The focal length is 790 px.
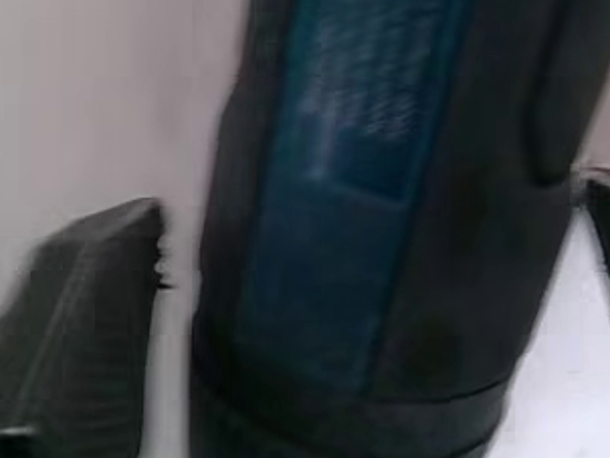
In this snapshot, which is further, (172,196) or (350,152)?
(172,196)

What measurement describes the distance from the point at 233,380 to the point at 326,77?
0.119ft

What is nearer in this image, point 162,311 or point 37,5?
point 37,5

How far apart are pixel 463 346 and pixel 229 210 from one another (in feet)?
0.094

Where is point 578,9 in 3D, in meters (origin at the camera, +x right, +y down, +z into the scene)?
(0.025, -0.020, 0.069)

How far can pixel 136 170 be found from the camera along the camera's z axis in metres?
0.099

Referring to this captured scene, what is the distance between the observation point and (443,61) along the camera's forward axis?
6.8 centimetres

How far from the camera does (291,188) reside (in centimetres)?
7.7

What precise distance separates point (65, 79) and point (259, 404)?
4.5cm

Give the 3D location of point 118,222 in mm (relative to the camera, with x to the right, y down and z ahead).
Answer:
(-22, -1, 93)

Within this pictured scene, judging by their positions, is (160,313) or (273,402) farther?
(160,313)

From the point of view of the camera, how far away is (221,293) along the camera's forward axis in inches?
3.44

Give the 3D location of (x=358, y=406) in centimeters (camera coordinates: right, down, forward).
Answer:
(0.6, 1.9, 8.5)

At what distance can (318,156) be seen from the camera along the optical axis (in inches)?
2.94

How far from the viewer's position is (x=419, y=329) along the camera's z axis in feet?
0.266

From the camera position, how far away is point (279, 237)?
7.9 centimetres

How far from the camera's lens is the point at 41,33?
3.62 inches

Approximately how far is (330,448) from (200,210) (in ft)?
0.108

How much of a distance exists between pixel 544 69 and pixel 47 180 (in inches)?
2.53

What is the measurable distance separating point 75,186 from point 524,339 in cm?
5.8

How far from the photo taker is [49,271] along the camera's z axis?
83 millimetres
